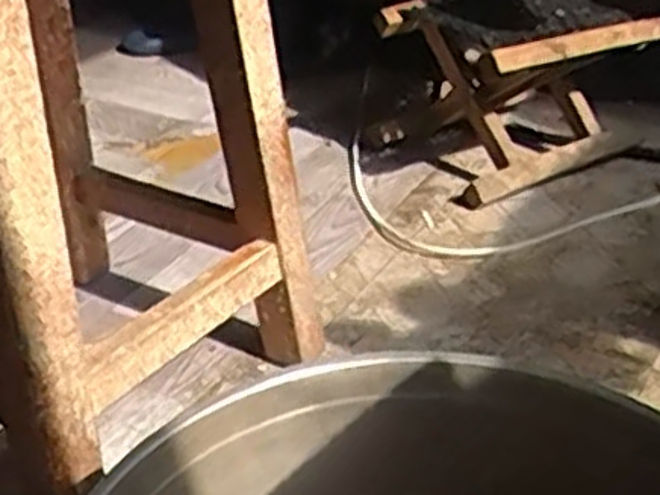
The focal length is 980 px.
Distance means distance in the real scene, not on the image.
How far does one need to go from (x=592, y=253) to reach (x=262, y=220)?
45.6cm

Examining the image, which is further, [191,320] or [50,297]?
[191,320]

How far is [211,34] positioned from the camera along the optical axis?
0.776 meters

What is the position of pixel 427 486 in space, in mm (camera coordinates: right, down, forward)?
(65, 160, 646)

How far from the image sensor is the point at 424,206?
120.4cm

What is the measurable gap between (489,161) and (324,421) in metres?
0.711

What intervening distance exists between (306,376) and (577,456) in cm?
17.6

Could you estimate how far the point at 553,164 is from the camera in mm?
1224

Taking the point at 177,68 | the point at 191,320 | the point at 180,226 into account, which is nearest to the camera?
the point at 191,320

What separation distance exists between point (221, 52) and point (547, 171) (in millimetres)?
581

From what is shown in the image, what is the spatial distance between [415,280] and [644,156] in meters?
0.467

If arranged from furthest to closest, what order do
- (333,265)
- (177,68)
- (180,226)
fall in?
(177,68)
(333,265)
(180,226)

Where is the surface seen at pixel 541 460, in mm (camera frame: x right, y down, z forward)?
(133, 135, 611)

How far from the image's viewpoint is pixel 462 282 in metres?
1.050

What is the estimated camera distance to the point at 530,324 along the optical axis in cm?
97.7

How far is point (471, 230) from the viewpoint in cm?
115.9

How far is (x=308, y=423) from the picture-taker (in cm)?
62.2

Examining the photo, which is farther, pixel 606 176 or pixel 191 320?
pixel 606 176

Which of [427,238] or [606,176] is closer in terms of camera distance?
[427,238]

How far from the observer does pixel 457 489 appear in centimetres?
63.9

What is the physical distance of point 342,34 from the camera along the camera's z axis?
1.613 meters

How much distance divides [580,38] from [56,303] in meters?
0.754

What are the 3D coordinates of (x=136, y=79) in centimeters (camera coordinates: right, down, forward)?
(-32.7, -28.4, 167.8)
